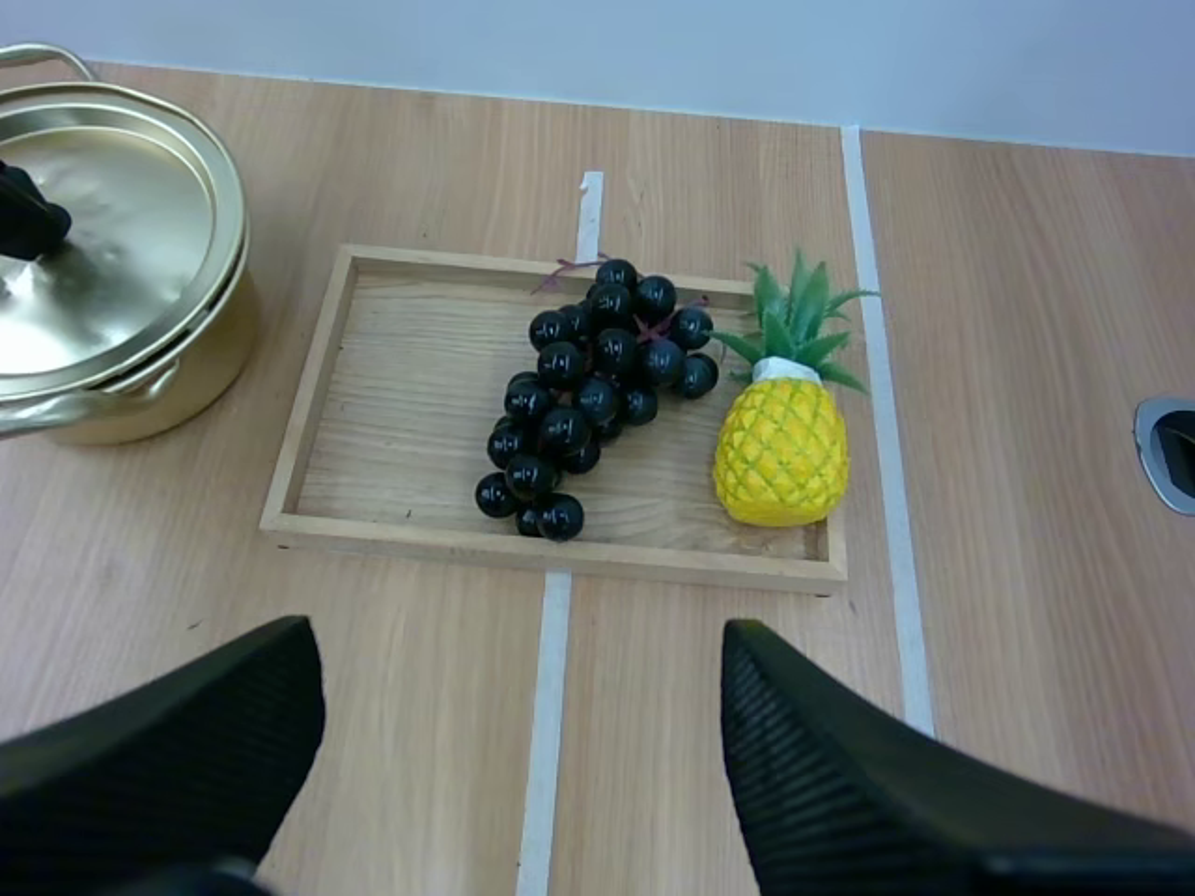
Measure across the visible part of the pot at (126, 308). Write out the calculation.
Actual size ~ 16.8 cm
Edges: (127, 90), (127, 439)
Size in the image = 439 - 90 = 349 px
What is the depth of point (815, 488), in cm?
29.6
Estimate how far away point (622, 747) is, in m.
0.308
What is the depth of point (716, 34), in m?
0.417
